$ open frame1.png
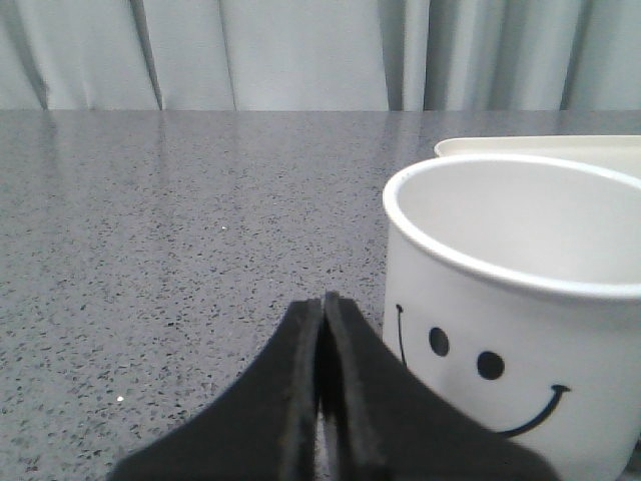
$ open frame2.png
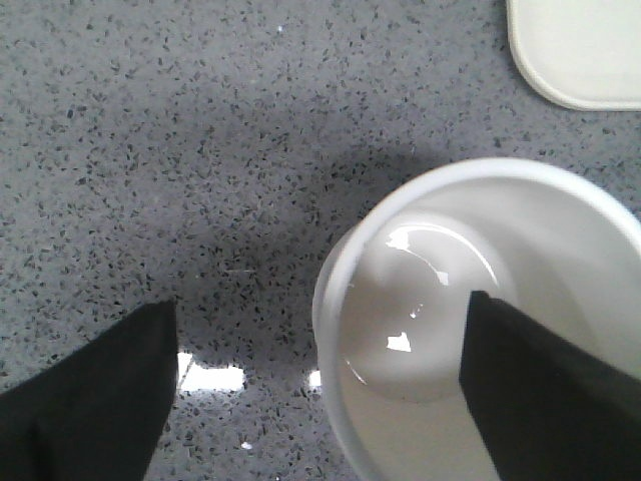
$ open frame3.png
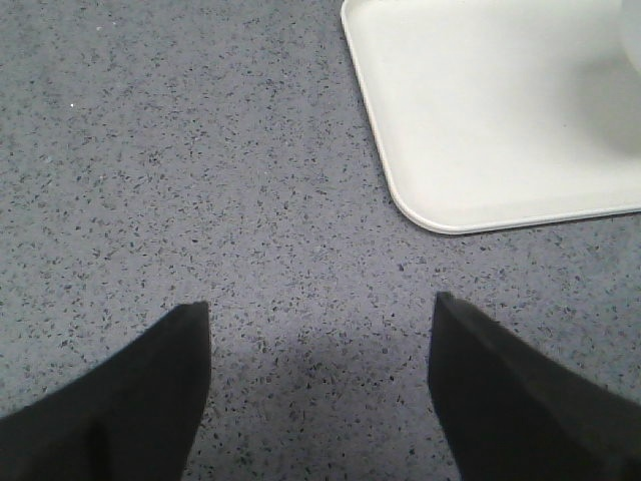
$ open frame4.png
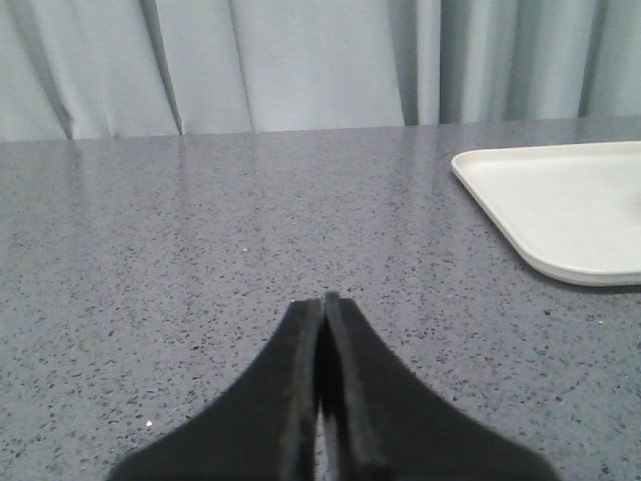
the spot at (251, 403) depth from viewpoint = 2.7 in
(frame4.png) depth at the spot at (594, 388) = 8.0 in
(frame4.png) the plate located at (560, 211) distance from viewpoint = 14.0 in
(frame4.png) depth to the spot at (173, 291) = 11.1 in
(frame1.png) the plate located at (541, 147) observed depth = 17.8 in
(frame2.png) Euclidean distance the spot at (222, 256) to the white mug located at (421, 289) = 3.3 in
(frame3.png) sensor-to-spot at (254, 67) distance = 13.5 in
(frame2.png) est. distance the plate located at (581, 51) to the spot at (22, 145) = 9.4 in
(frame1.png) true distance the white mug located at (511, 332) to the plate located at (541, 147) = 14.8 in
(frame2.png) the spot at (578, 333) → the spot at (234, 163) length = 5.5 in
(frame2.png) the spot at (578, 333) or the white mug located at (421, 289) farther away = The white mug located at (421, 289)
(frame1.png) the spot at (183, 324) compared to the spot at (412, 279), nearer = The spot at (412, 279)
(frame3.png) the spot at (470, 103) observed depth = 13.2 in
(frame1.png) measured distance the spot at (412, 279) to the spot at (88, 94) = 21.4 in
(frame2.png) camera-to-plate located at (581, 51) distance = 8.7 in
